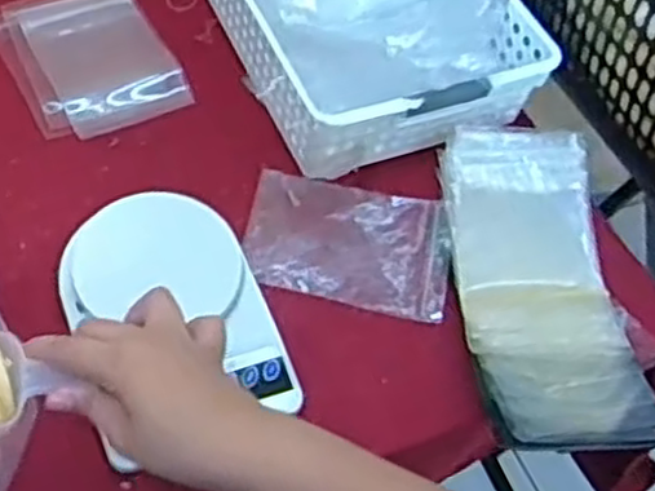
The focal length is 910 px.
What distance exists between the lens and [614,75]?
715mm

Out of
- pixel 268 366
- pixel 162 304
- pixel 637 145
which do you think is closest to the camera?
pixel 162 304

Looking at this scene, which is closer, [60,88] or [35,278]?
[35,278]

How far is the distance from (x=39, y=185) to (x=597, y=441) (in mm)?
429

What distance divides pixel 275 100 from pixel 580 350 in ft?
0.938

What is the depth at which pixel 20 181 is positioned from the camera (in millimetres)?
676

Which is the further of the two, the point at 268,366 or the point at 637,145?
the point at 637,145

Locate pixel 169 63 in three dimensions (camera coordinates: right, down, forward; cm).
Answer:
(-13.3, -15.3, 75.3)

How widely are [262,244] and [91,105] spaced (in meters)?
0.187

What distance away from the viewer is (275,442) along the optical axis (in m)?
0.460

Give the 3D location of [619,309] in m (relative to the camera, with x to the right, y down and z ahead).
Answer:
(0.206, 0.045, 0.681)

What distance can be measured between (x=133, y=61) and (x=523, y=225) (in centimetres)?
34.2

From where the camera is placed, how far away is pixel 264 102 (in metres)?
0.721

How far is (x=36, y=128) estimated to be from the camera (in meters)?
0.708

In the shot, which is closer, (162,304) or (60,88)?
(162,304)

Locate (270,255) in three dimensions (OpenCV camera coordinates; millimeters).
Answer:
(-43, 7, 674)

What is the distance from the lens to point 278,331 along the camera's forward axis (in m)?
0.621

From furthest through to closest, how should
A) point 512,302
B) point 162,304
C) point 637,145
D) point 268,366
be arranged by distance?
point 637,145 → point 512,302 → point 268,366 → point 162,304

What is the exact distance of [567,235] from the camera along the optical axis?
70.7 cm

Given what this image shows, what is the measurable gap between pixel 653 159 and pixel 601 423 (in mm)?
227

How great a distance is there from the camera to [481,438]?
23.45 inches

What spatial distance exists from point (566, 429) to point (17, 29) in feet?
1.750

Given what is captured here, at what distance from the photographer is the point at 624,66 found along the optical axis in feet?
2.298
